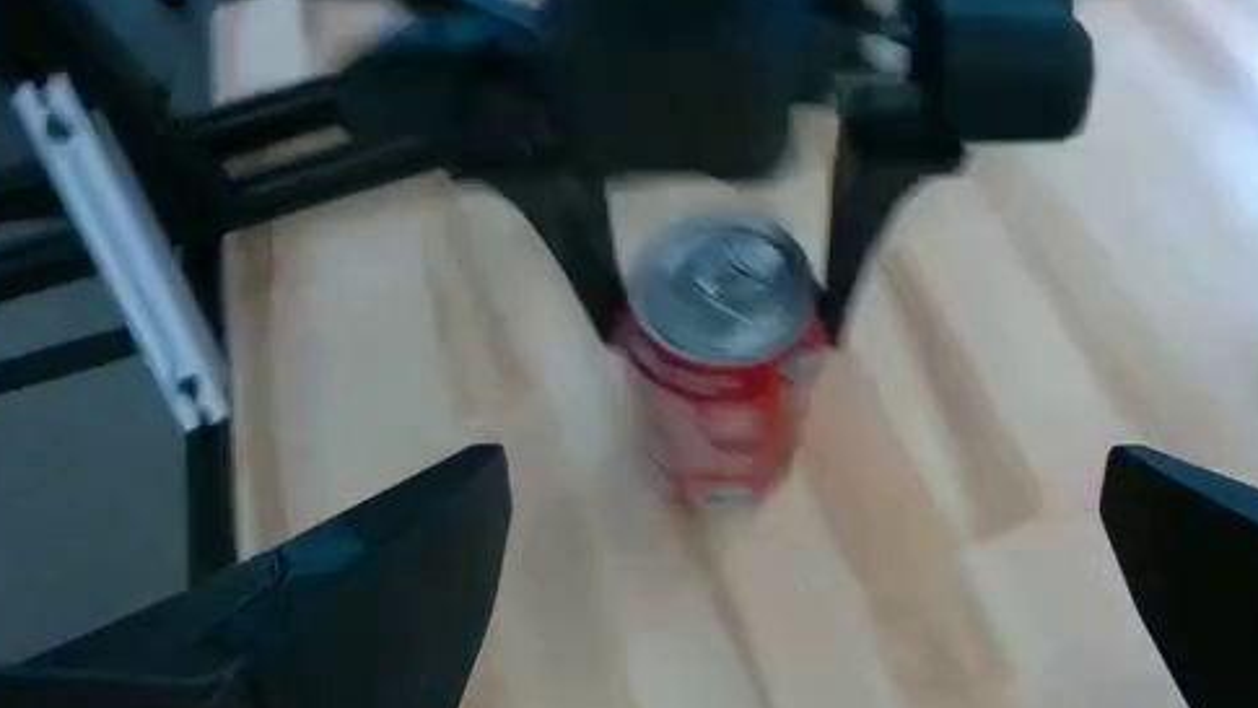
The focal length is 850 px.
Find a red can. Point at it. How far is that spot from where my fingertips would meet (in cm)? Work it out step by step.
Where the fingertips would meet: pixel (831, 492), depth ≈ 10.9 cm
Red can: pixel (722, 379), depth ≈ 24.5 cm
Ahead = object depth - fingertip depth = 24.5 - 10.9 = 13.6 cm
Right of the fingertips ≈ -1.8 cm
Down from the fingertips ≈ -0.9 cm
Straight-line distance = sqrt(ahead^2 + right^2 + down^2) = sqrt(13.6^2 + (-1.8)^2 + (-0.9)^2) = 13.7 cm
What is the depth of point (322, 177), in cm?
43.1
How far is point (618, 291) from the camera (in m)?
0.261
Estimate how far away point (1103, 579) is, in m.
0.324
